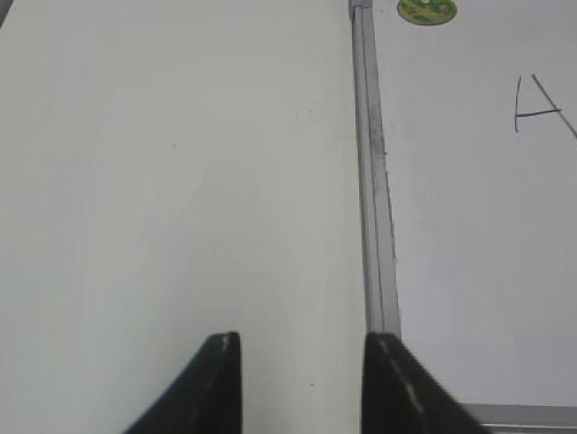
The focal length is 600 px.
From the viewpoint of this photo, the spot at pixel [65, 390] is 36.5 centimeters away.
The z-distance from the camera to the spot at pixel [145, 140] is 50.3 centimeters.
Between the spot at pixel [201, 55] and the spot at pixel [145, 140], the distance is 12.4 centimeters.
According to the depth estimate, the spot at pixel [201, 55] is 57.8 centimeters from the camera.
